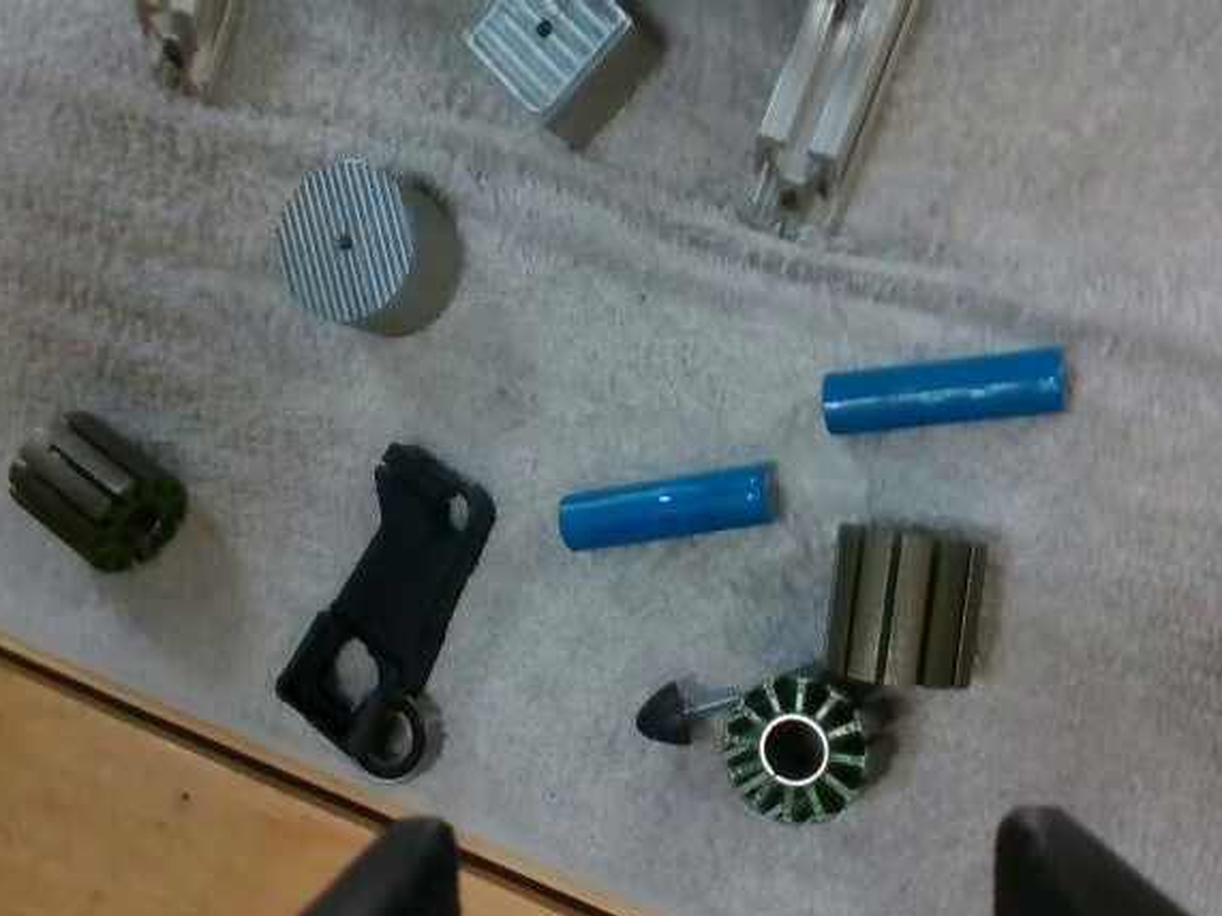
**Question:** At what distance from the camera does the blue cylinder near (x=1006, y=384) appear, in mm?
**Answer:** 347mm

**Question:** The blue cylinder near (x=1006, y=384), length end to end, in mm?
**Answer:** 64mm

**Question:** How wide should I open the fingers to get around the blue cylinder near (x=1006, y=384), in mm?
**Answer:** 16mm

**Question:** What's the straight distance from the blue cylinder near (x=1006, y=384) over to the black bracket near (x=396, y=600), in mm?
**Answer:** 197mm

